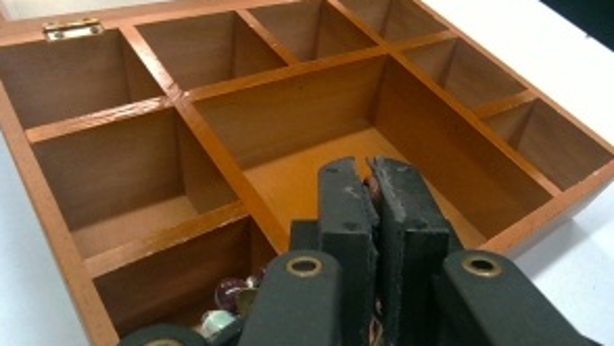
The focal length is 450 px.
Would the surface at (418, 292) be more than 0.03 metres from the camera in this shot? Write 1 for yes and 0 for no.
1
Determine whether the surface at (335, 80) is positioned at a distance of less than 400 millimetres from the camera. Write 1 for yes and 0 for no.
1
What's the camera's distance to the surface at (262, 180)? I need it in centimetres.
Approx. 24.0 centimetres.
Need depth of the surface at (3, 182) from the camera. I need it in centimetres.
Approx. 21.2 centimetres.
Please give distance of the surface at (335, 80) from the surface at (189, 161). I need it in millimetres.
Approx. 92 millimetres.
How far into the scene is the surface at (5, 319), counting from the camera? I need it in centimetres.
Approx. 17.0 centimetres.
